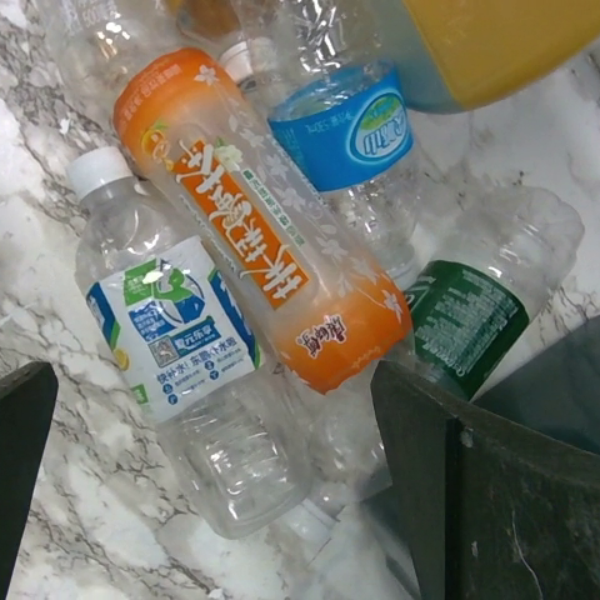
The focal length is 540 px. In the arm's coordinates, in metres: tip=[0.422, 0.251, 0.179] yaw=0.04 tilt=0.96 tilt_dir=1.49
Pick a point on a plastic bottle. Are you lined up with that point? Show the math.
Plastic bottle: at (331, 99)
Spot straight below the gripper: (180, 359)
Error right in the picture: about 0.065 m
Error up in the picture: about 0.115 m
Picture right, in the arm's axes = (cos(yaw), sin(yaw)) = (cos(0.04), sin(0.04)) = (0.999, 0.040)
Picture up, in the arm's axes = (-sin(yaw), cos(yaw)) = (-0.040, 0.999)
Move = error right * picture right + error up * picture up = 0.065 * (0.999, 0.040) + 0.115 * (-0.040, 0.999) = (0.060, 0.117) m
Goal = tip + move = (0.422, 0.251) + (0.060, 0.117) = (0.482, 0.368) m
Distance to move = sqrt(0.060^2 + 0.117^2) = 0.131 m
Lined up (within 0.02 m)? 0.131 >= 0.02, so no
